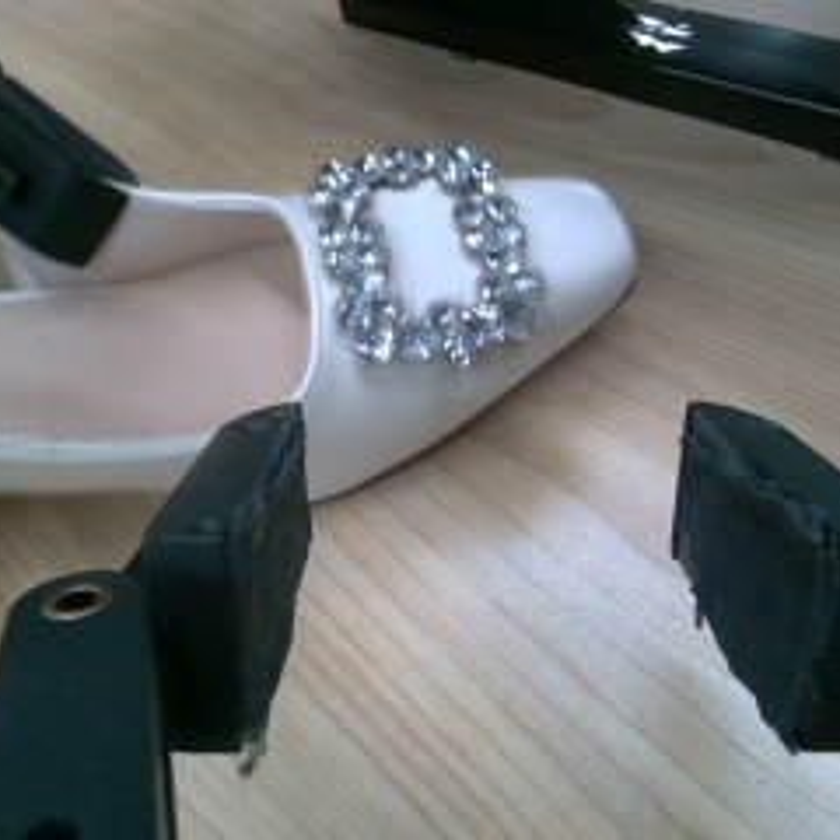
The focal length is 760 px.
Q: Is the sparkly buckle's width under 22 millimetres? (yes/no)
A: No.
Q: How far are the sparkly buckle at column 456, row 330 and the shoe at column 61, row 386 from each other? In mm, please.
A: 96 millimetres.
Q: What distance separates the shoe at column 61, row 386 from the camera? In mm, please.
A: 178 millimetres.
